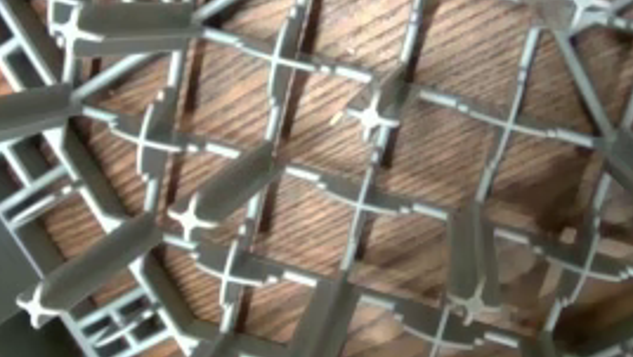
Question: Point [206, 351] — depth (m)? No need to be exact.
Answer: About 0.27 m

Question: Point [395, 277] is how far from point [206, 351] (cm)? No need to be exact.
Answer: About 7 cm

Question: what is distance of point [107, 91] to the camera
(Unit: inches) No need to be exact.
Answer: About 11 in

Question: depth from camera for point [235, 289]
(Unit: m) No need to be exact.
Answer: About 0.28 m

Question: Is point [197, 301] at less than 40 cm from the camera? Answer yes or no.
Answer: Yes

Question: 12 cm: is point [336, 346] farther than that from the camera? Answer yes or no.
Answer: Yes

